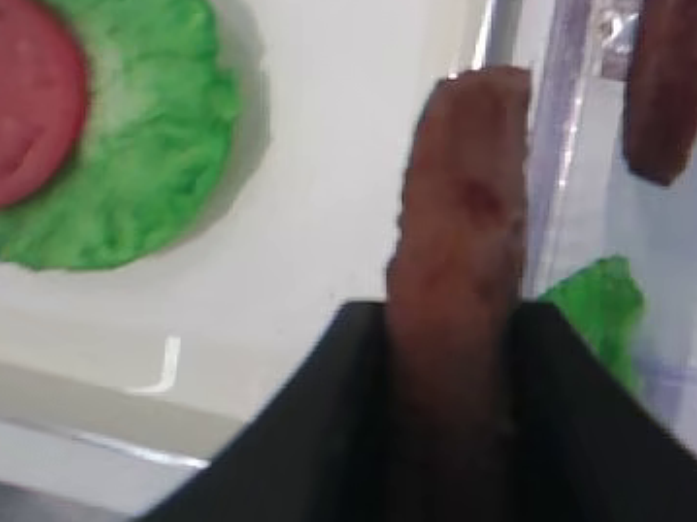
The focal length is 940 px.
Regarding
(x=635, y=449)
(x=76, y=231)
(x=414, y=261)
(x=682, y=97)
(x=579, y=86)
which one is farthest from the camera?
(x=76, y=231)

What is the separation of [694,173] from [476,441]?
0.743ft

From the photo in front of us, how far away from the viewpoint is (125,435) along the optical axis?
0.356 meters

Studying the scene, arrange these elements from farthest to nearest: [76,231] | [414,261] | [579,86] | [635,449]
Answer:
[76,231] → [579,86] → [414,261] → [635,449]

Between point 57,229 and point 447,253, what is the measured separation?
0.248 metres

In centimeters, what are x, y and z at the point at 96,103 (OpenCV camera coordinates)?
(-8.3, -5.2, 32.2)

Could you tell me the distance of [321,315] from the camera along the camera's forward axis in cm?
34.0

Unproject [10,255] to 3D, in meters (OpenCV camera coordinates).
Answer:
(-0.112, -0.003, 0.335)

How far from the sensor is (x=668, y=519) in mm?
71

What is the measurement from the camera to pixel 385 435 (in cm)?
10.7

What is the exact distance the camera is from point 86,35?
1.048 feet

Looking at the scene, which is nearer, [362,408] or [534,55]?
[362,408]

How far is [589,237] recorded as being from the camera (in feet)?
1.034

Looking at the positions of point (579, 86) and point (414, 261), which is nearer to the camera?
point (414, 261)

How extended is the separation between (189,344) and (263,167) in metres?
0.070

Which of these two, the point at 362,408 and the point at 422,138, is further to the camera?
the point at 422,138

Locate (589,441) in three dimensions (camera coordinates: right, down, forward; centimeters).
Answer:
(2.1, 1.6, 8.4)

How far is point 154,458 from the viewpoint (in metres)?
0.352

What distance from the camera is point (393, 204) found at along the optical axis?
0.327 metres

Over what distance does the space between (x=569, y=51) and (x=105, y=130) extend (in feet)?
0.512

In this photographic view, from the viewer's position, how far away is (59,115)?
319 millimetres

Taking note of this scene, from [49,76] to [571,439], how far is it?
27.1 centimetres

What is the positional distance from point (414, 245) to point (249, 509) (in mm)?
43
